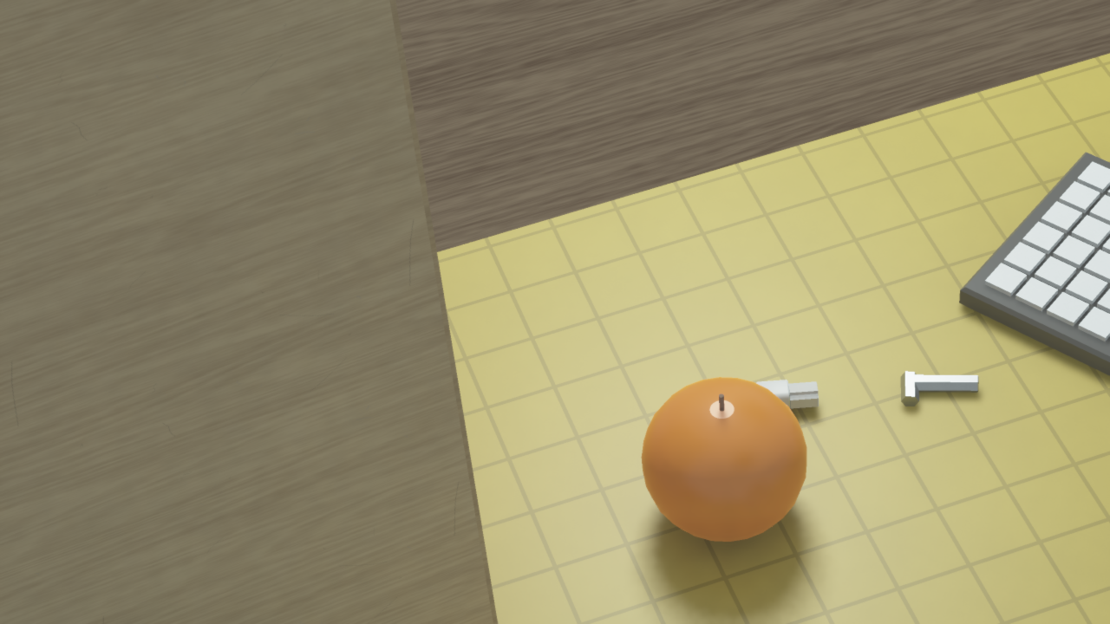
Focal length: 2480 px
The distance from the camera to the point at column 414, row 513 is 1.10 m.
Between the point at column 478, row 425 and the point at column 303, row 560, the one lying at greater depth is the point at column 478, row 425.
Looking through the camera, the point at column 934, row 86 is about 2.74 m away.
The estimated depth of the point at column 156, row 620 from the camera is 1.08 m.
Going straight from the point at column 414, row 513 to the hex key seen at column 935, row 385 covers 0.33 m.
The camera is separated from the hex key seen at column 935, row 385 by 1.29 m.
The point at column 689, row 393 sits 1.22 m from the camera.
Along the camera's viewing axis, the point at column 817, row 403 is 1.29 m out.
